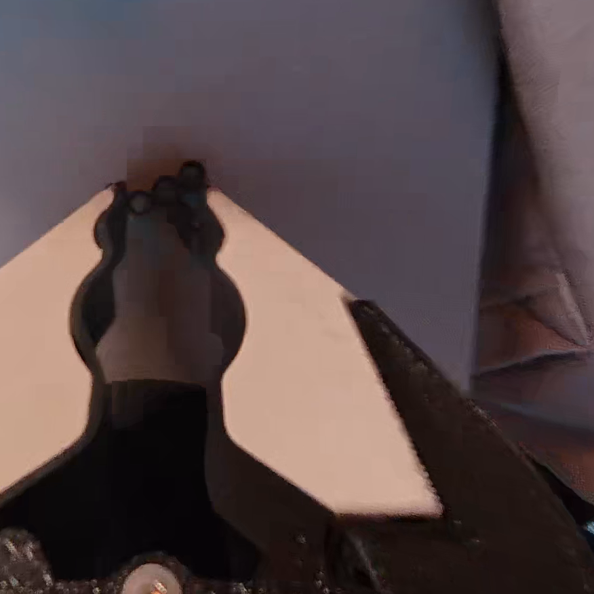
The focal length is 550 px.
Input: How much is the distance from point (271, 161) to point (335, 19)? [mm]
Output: approx. 45 millimeters
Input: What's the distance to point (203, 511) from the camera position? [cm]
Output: approx. 14 centimeters
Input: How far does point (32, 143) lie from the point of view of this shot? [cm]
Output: approx. 14 centimeters
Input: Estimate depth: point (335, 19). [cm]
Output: approx. 16 centimeters
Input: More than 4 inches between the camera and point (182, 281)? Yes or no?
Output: yes
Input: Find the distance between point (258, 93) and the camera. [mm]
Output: approx. 155 millimeters
